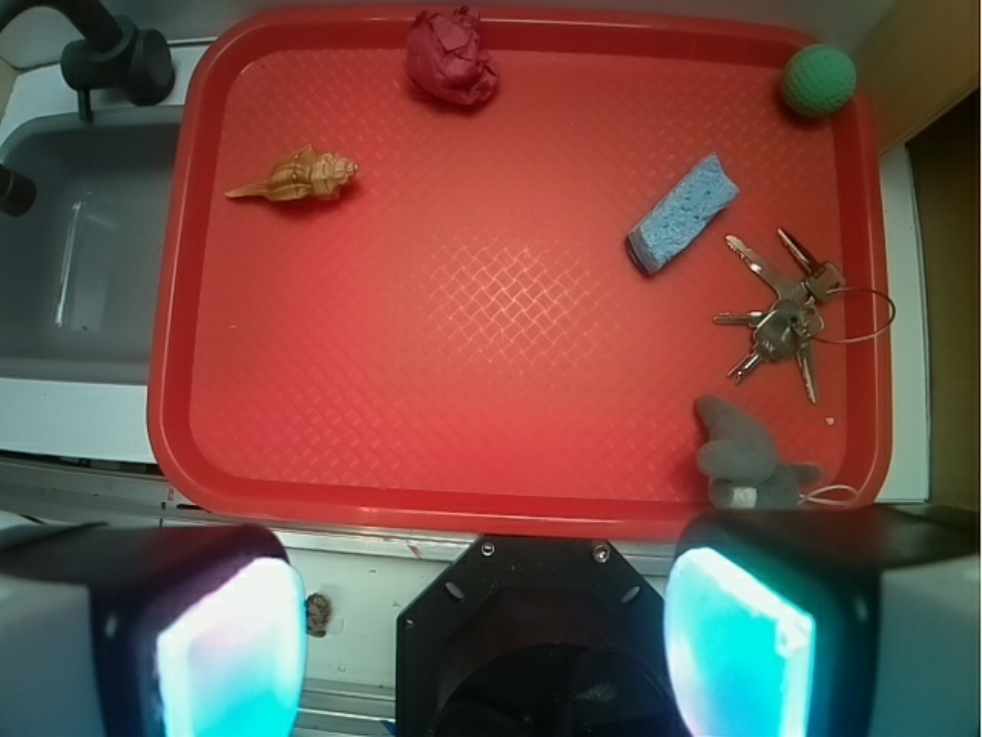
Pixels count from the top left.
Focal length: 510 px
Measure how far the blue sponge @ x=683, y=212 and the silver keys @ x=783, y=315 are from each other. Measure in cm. 8.6 cm
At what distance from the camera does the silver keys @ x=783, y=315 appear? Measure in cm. 29.2 cm
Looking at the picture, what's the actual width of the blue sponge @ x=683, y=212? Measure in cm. 3.0 cm
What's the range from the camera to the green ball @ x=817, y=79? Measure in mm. 283 mm
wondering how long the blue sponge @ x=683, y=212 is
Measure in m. 0.075 m
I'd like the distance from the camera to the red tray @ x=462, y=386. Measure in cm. 29.9 cm
